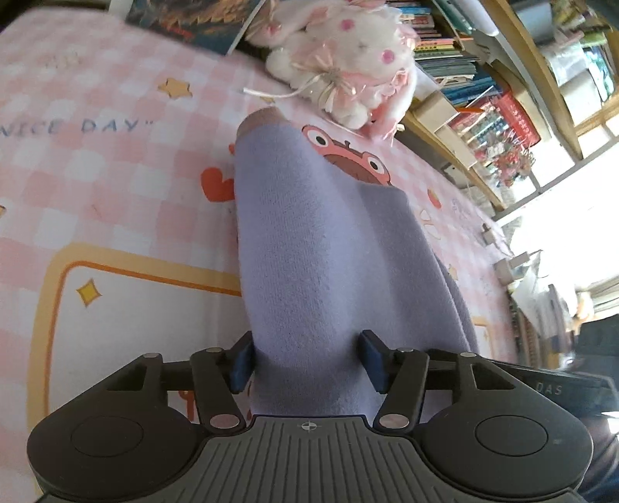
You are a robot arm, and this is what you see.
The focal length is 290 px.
Along the camera's viewing axis, the point at x=173, y=276 is sixteen centimetres out.
Measured in 3D, the distance from the pink checked tabletop at x=116, y=186 to the bunched lavender fleece garment at x=310, y=248 is thirteen centimetres.
The Euclidean distance from the point at x=468, y=381 to the point at x=149, y=215 measures nineteen centimetres.
The distance separating the point at x=313, y=386 and the point at x=153, y=96 is roughly twenty-six centimetres.
